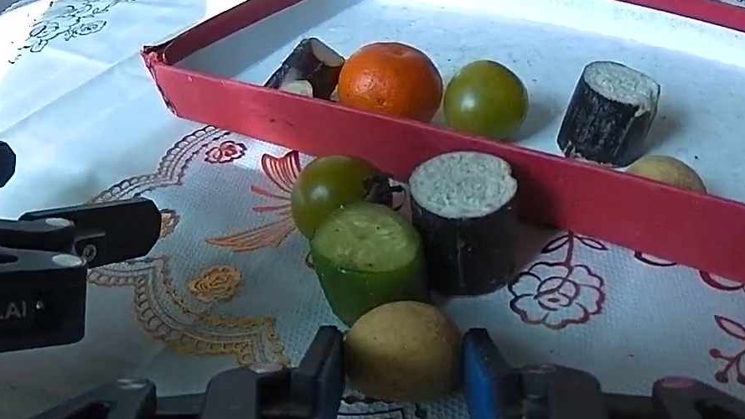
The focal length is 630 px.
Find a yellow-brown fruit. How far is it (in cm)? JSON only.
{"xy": [401, 350], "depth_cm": 13.4}
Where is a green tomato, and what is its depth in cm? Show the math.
Location: (337, 189)
Edges: (291, 213), (366, 162)
Apparent size = sqrt((366 - 291)**2 + (213 - 162)**2) = 91 px
Actual size ~ 3.0 cm
Depth = focal length * actual size / apparent size = 630 * 3.0 / 91 = 20.8 cm
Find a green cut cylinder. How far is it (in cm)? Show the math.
Location: (370, 256)
Edges: (317, 277), (420, 241)
Apparent size = sqrt((420 - 317)**2 + (277 - 241)**2) = 109 px
Actual size ~ 3.1 cm
Depth = focal length * actual size / apparent size = 630 * 3.1 / 109 = 17.9 cm
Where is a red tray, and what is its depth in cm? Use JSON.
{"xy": [588, 185], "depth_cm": 19.2}
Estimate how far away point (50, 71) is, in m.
0.361
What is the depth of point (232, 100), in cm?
25.6
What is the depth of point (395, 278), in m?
0.170
